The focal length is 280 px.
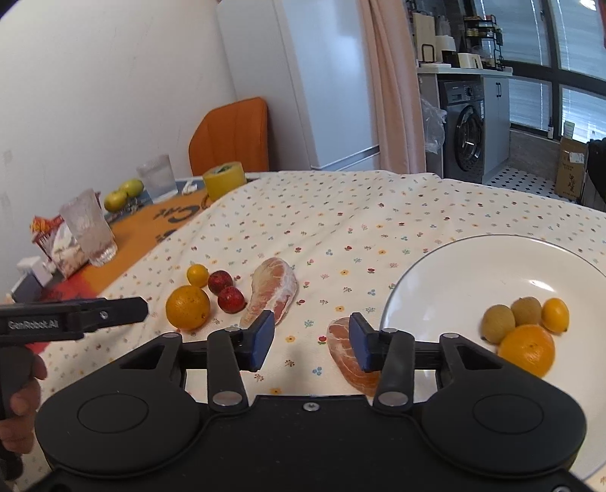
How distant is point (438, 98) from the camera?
120.5cm

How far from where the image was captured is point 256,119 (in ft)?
3.167

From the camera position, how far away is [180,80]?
3.308ft

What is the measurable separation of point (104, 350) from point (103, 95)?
3.869 feet

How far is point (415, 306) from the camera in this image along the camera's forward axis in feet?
0.602

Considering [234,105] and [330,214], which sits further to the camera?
[234,105]

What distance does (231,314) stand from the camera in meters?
0.251

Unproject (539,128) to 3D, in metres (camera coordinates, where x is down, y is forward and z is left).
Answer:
(-1.065, 1.693, -1.994)

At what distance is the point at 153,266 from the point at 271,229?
0.174m

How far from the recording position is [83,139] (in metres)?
0.839

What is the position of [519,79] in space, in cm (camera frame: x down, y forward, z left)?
(-149.2, 161.0, -181.6)

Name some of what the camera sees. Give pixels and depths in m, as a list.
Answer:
- orange padded chair (231,133): 1.086 m
- grey front-loading washing machine (466,133): 1.433 m
- pink curtain (390,83): 0.958 m
- tall white fridge (322,83): 0.850 m
- white plate (474,265): 0.203 m

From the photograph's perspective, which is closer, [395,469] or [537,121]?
[395,469]

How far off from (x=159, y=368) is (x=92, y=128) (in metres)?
1.311

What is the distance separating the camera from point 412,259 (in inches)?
10.43

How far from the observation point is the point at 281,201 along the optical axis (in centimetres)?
43.2

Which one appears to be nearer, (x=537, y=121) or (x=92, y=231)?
(x=92, y=231)

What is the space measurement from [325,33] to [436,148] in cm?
83.0
